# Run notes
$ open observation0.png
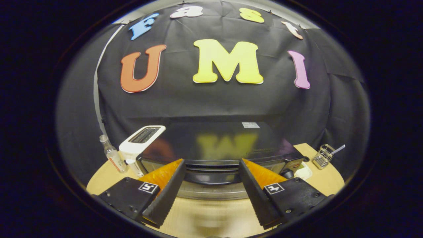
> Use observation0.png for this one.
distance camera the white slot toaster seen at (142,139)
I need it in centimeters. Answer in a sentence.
It's 29.2cm away.
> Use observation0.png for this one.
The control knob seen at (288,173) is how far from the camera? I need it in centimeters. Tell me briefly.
Close to 14.9cm.
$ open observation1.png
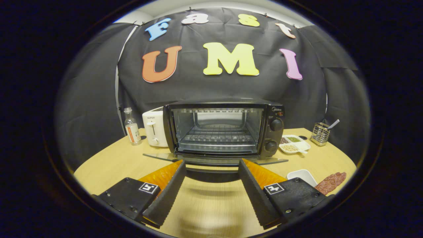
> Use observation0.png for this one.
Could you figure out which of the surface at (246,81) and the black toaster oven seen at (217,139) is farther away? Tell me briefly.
The surface at (246,81), I'd say.
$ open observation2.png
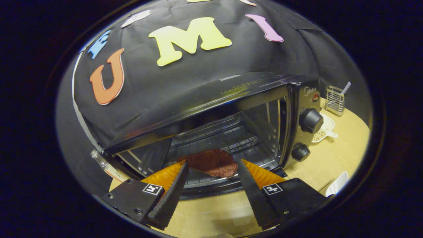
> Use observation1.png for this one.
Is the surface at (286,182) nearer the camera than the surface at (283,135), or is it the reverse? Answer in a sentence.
The nearer one is the surface at (286,182).
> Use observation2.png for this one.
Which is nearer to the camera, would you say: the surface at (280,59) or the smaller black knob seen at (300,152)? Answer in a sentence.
That would be the smaller black knob seen at (300,152).
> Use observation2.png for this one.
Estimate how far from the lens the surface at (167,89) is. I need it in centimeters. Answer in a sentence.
The surface at (167,89) sits about 40.4cm away.
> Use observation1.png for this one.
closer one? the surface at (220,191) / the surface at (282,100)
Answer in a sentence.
The surface at (220,191) is in front.
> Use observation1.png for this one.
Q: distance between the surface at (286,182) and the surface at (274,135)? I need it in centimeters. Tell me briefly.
approx 23.2cm
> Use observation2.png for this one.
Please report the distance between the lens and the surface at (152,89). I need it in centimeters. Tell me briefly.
38.7cm from the camera.
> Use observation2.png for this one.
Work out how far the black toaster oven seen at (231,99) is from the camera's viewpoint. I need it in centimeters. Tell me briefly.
Roughly 8.6cm.
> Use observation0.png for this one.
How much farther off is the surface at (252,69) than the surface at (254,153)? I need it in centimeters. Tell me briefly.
Around 27.9cm, I think.
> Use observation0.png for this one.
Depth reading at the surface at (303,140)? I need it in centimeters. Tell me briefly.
Estimated at 57.8cm.
